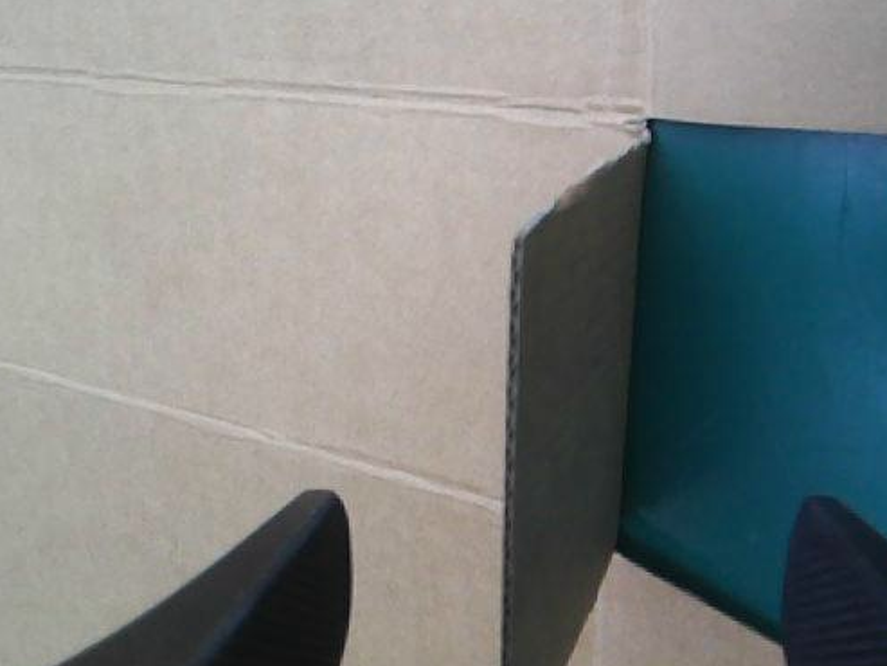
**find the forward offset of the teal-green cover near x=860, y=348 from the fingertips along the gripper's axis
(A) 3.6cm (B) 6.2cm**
(B)

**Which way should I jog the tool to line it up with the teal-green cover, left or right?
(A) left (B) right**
(B)

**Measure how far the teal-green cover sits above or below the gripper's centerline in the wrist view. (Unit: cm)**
0.6cm up.

